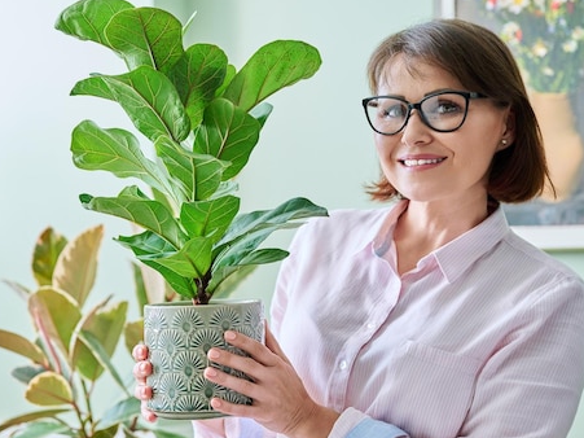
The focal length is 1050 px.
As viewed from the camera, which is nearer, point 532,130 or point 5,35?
point 532,130

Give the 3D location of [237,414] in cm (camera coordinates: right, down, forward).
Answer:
(-7, 26, 140)

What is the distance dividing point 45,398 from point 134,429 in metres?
0.26

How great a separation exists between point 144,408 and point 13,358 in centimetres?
181

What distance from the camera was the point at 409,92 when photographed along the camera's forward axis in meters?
1.59

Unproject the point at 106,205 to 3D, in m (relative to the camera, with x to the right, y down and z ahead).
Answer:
(-0.23, -0.02, 1.30)

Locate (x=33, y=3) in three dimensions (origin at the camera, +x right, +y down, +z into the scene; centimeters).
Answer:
(-77, -64, 312)

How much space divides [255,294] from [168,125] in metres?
1.71

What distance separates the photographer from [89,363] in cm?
273

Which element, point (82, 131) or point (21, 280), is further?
point (21, 280)

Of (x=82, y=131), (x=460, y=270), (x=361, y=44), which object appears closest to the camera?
(x=82, y=131)

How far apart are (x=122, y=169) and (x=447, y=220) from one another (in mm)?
583

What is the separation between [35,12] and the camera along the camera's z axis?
312 cm

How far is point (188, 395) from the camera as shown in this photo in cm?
140

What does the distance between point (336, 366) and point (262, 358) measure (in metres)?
0.24

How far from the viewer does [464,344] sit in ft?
5.14

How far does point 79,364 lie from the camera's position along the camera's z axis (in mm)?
2727

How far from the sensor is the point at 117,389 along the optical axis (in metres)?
3.05

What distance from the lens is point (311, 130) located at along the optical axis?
295 cm

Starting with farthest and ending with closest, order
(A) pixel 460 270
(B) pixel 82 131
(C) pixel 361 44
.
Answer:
1. (C) pixel 361 44
2. (A) pixel 460 270
3. (B) pixel 82 131

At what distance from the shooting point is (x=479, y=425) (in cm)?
152

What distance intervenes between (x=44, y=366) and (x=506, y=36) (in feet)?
4.91
